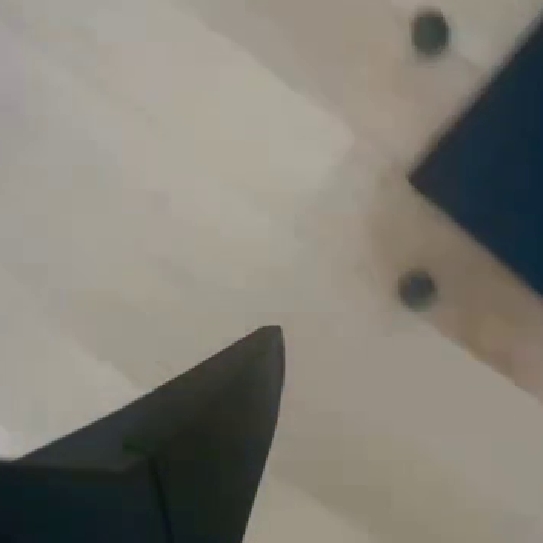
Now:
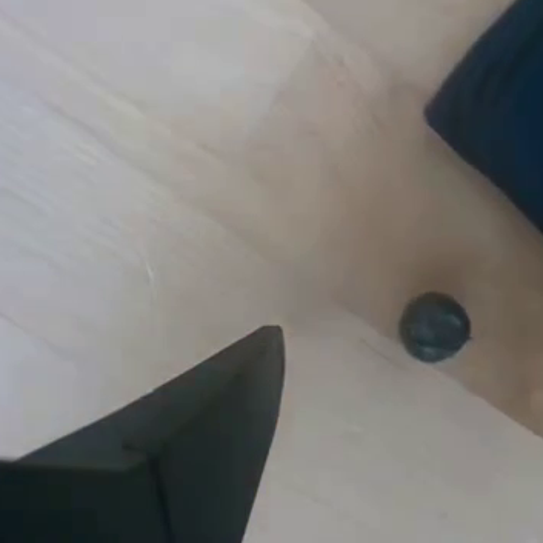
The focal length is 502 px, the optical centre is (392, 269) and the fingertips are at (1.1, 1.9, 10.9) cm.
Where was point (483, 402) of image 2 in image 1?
[449, 341]
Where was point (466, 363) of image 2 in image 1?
[437, 314]
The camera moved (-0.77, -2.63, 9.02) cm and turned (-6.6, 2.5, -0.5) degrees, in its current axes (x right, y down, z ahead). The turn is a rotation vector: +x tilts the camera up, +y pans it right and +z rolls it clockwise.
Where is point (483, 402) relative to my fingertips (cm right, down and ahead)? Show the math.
In image 1: (449, 341)
Lens distortion: small
With the camera's turn undone = (449, 341) rotated by (6.6, -2.5, 0.5) degrees = (426, 283)
Disparity in y = 283 - 402 = -119 px
Pixels from centre = 283 - 269 = 14 px
Depth = (focal length * move down - pixels from centre * move ahead) / disparity = (502 * (-2.63) - 14 * 9.02) / (-119) = (-1320.26 - 126.28) / (-119) = -1446.54 / (-119) = 12.2 cm
Right of the camera = (x - centre x) * depth / focal length = (483 - 392) * 12.2 / 502 = 2.2 cm
Down from the camera = (y - centre y) * depth / focal length = (402 - 269) * 12.2 / 502 = 3.2 cm
Offset = (right, down, depth) - fingertips = (2.2, 3.2, 12.2) - (1.1, 1.9, 10.9) = (1.1, 1.3, 1.3) cm
Between the fingers? maybe
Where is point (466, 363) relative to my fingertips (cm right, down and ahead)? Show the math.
In image 1: (437, 314)
Lens distortion: small
With the camera's turn undone = (437, 314) rotated by (6.6, -2.5, 0.5) degrees = (415, 256)
Disparity in y = 256 - 363 = -107 px
Pixels from centre = 256 - 269 = -13 px
Depth = (focal length * move down - pixels from centre * move ahead) / disparity = (502 * (-2.63) - (-13) * 9.02) / (-107) = (-1320.26 - (-117.26)) / (-107) = -1203 / (-107) = 11.2 cm
Right of the camera = (x - centre x) * depth / focal length = (466 - 392) * 11.2 / 502 = 1.7 cm
Down from the camera = (y - centre y) * depth / focal length = (363 - 269) * 11.2 / 502 = 2.1 cm
Offset = (right, down, depth) - fingertips = (1.7, 2.1, 11.2) - (1.1, 1.9, 10.9) = (0.6, 0.2, 0.3) cm
Between the fingers? yes
